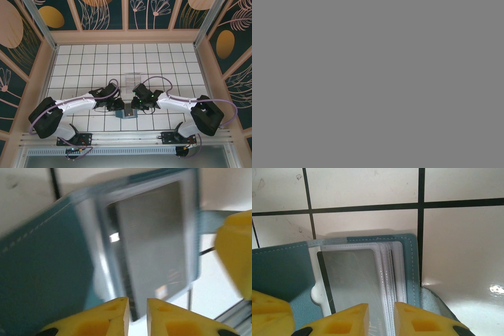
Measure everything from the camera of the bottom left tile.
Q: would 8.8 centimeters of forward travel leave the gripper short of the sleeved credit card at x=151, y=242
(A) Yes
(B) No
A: (B) No
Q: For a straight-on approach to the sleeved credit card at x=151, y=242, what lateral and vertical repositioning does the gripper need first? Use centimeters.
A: Right by 0.9 centimeters, then up by 0.7 centimeters
